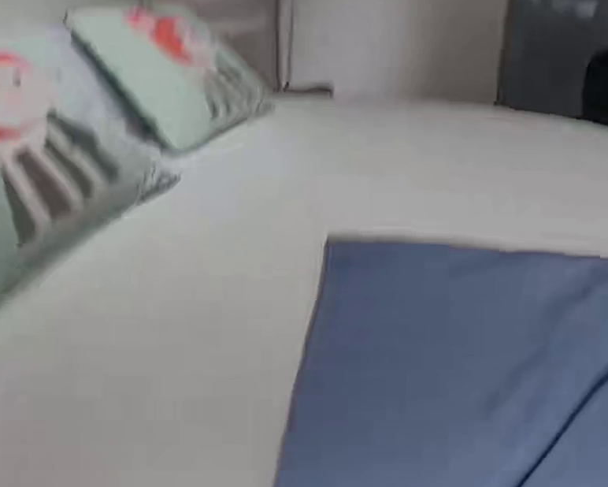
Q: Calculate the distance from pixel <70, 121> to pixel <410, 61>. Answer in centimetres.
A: 244.0 cm
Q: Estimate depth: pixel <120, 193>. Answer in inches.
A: 23.0 in
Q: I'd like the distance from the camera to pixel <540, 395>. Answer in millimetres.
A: 267 mm
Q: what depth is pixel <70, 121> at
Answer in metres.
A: 0.551 m
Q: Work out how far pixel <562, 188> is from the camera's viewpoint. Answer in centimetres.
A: 61.2 cm
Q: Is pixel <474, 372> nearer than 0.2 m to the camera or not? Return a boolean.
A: false
